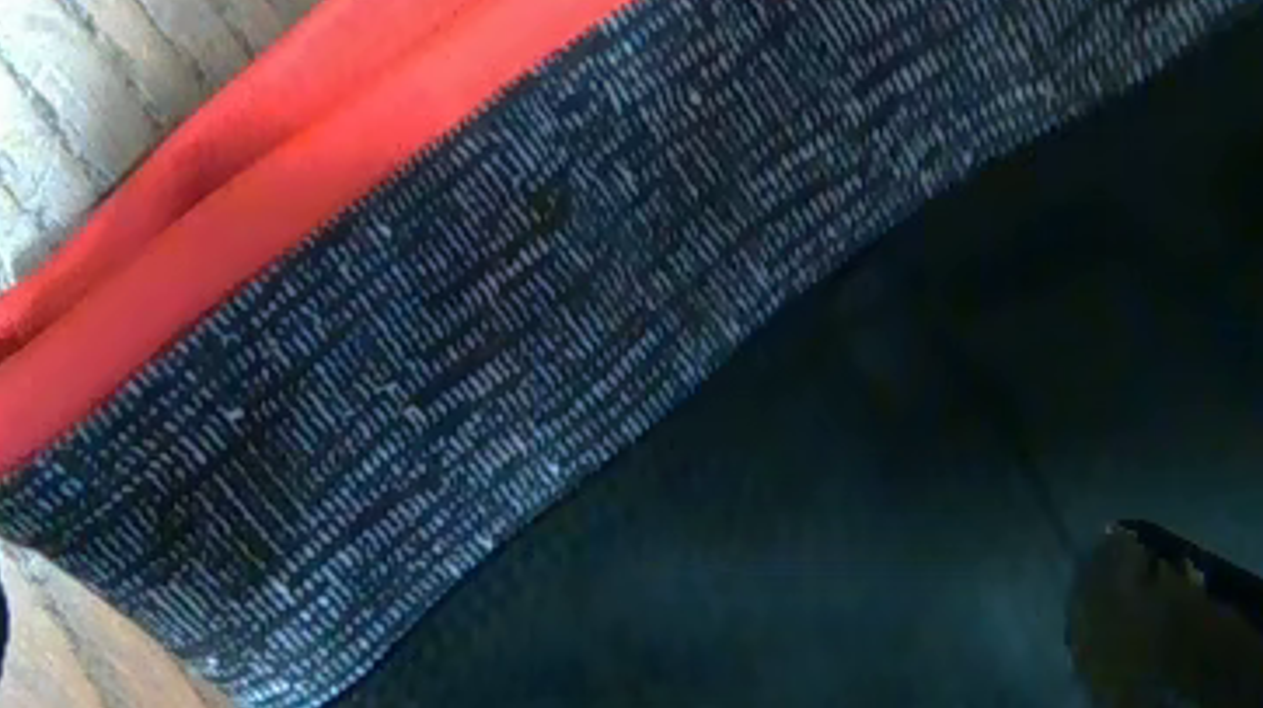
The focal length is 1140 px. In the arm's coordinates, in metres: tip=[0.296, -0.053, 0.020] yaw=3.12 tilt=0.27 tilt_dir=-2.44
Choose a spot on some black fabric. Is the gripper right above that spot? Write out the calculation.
Black fabric: at (1257, 322)
Spot straight below the gripper: (478, 414)
Offset right in the image ≈ 0.096 m
Offset up in the image ≈ 0.005 m
Image right, in the arm's axes = (cos(yaw), sin(yaw)) = (cos(3.12), sin(3.12)) = (-1.000, 0.022)
Image up, in the arm's axes = (-sin(yaw), cos(yaw)) = (-0.022, -1.000)
Move = offset right × image right + offset up × image up = 0.096 × (-1.000, 0.022) + 0.005 × (-0.022, -1.000) = (-0.096, -0.003) m
Target = tip + move = (0.296, -0.053) + (-0.096, -0.003) = (0.200, -0.056) m
Distance to move = √((-0.096)² + (-0.003)²) = 0.096 m
Lined up (within 0.02 m)? 0.096 ≥ 0.02, so no
